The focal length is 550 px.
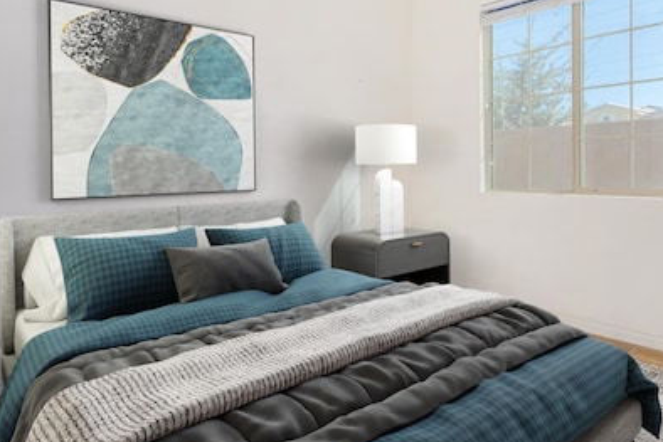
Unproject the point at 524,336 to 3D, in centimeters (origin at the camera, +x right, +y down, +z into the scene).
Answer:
(70, 41, 201)

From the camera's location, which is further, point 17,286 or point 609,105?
point 609,105

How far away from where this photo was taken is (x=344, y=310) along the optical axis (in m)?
2.24

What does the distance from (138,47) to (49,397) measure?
206 centimetres

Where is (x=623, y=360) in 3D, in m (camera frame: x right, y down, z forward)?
(1.05, 0.50, 1.99)

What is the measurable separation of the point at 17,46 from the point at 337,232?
2361mm

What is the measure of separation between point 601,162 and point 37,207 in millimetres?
3299

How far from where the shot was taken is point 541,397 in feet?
5.46

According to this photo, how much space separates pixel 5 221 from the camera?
2688 millimetres

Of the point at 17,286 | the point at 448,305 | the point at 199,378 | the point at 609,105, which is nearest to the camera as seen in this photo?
the point at 199,378

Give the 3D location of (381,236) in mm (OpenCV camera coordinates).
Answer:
(353, 97, 3866)

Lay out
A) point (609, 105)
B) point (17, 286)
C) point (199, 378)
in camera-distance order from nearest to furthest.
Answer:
point (199, 378)
point (17, 286)
point (609, 105)

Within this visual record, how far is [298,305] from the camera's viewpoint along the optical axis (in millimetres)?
2452

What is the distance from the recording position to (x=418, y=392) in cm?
157

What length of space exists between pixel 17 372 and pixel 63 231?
97 cm

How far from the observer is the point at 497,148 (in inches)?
160

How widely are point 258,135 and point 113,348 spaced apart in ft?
6.48

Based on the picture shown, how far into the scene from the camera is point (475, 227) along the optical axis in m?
4.16

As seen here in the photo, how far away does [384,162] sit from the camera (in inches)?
149

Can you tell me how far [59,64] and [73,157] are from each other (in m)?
0.48

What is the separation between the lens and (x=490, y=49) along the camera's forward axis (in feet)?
13.1

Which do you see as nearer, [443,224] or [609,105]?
[609,105]

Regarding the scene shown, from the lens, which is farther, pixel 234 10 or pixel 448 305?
pixel 234 10
